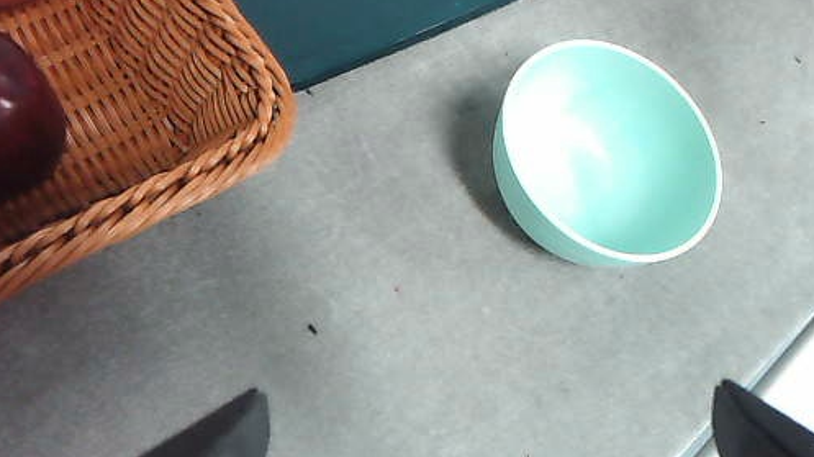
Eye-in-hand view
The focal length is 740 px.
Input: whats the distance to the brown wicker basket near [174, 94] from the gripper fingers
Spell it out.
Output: twenty-six centimetres
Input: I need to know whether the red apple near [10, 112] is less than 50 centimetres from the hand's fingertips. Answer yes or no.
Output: yes
